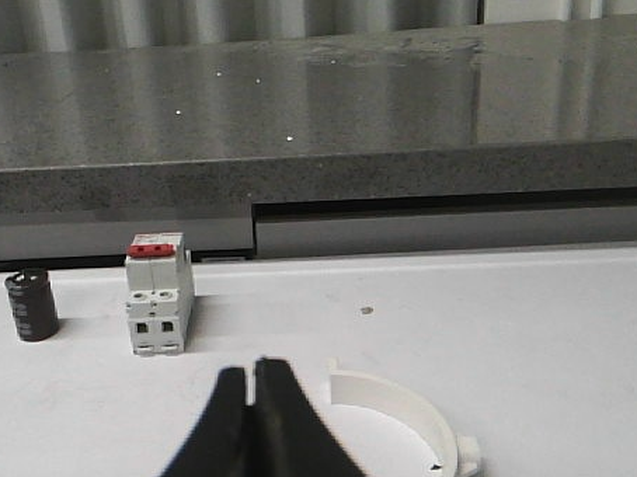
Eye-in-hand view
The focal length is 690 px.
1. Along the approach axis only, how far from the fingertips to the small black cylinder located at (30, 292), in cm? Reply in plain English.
The forward offset of the small black cylinder located at (30, 292) from the gripper's fingertips along the gripper's axis is 34.1 cm.
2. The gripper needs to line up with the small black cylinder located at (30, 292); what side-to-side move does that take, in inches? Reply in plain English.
The left/right displacement of the small black cylinder located at (30, 292) relative to the tool tip is 6.2 in left.
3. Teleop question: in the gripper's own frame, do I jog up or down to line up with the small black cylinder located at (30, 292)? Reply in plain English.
In the tool frame, the vertical direction toward the small black cylinder located at (30, 292) is down.
